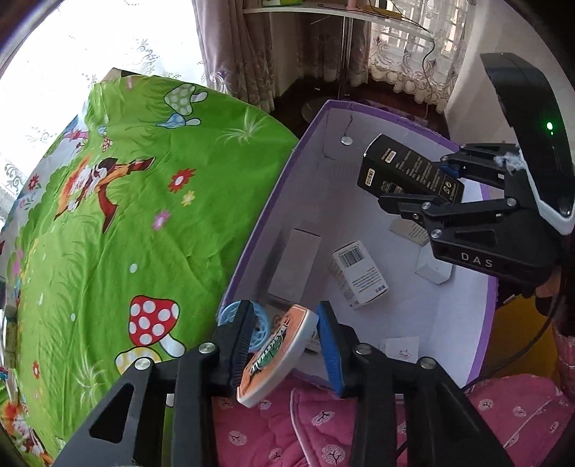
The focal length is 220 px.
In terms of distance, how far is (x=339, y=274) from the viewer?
24.4cm

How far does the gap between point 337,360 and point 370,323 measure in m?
0.19

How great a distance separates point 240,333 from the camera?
8.6 cm

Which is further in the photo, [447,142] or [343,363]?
[447,142]

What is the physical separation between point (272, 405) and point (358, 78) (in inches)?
66.69

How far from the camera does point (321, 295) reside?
9.98 inches

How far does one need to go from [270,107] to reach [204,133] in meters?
1.02

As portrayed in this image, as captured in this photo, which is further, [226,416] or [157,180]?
[157,180]

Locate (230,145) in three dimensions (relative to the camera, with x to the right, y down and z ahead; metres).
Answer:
(-0.060, -0.109, 0.219)

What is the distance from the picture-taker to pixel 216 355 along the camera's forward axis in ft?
0.23

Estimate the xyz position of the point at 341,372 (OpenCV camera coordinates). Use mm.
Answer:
(19, 43, 66)

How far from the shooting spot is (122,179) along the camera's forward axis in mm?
222

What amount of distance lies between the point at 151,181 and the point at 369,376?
26.2 centimetres

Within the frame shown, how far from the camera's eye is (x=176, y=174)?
0.21m

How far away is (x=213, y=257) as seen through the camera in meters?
0.17

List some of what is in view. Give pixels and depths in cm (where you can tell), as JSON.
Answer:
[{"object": "pink quilt", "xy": [330, 432], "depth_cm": 13.5}, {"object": "purple bin", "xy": [252, 244], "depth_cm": 17.5}, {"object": "small white cartons", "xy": [359, 275], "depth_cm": 23.3}, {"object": "toy basketball hoop", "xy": [277, 354]}, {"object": "green bedspread", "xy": [126, 216], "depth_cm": 19.7}]

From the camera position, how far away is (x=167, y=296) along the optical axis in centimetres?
16.1

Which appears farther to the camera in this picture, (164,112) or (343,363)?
(164,112)
